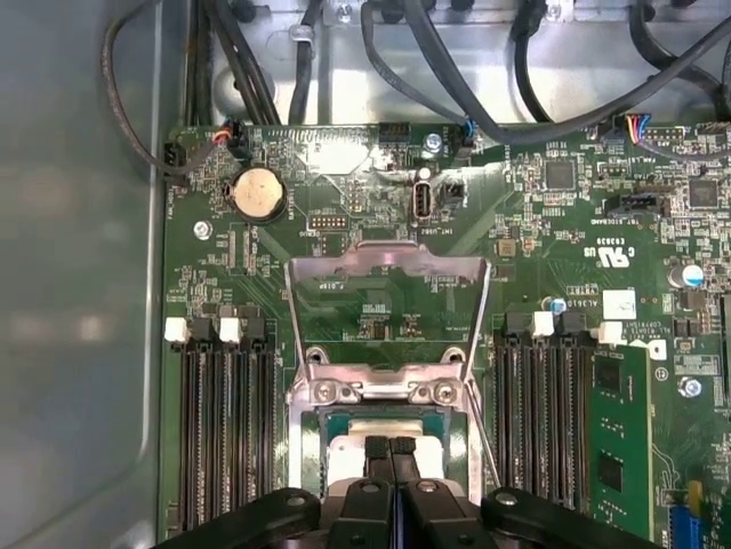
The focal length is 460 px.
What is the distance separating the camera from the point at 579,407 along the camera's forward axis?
0.567 ft

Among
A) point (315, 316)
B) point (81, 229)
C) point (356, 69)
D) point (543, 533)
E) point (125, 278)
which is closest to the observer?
point (543, 533)

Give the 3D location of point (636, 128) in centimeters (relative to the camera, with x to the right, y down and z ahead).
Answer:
(10.1, -5.6, 16.6)

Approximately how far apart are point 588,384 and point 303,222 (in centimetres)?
12.7

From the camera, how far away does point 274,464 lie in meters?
0.178

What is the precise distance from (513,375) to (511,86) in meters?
0.125

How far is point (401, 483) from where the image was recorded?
122 mm

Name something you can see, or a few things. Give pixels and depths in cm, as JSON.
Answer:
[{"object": "motherboard", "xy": [547, 230], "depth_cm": 18.3}]

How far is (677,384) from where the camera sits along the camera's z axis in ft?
0.582

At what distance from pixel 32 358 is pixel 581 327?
170 millimetres

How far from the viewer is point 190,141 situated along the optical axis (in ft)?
0.617

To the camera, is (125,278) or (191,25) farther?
(191,25)

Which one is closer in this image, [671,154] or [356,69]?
[671,154]

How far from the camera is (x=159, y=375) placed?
18.0 cm

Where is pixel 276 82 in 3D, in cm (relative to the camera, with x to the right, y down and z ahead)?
(-3.9, -9.0, 20.6)

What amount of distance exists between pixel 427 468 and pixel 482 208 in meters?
0.103

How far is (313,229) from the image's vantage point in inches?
7.28

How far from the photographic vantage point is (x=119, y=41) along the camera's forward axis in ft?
0.510
